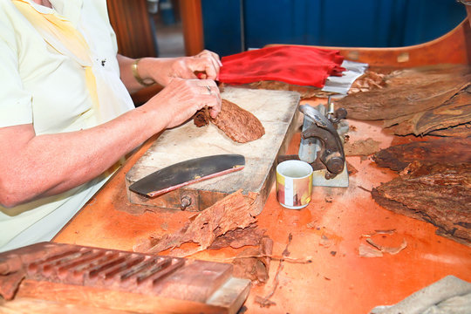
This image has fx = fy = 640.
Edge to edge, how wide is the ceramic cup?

Around 57 millimetres.

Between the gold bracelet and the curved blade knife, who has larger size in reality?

The curved blade knife.

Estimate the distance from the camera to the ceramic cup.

Around 1034 millimetres.

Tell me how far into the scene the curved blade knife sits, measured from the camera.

Around 1085 millimetres.

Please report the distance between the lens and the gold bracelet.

Around 1442 millimetres.

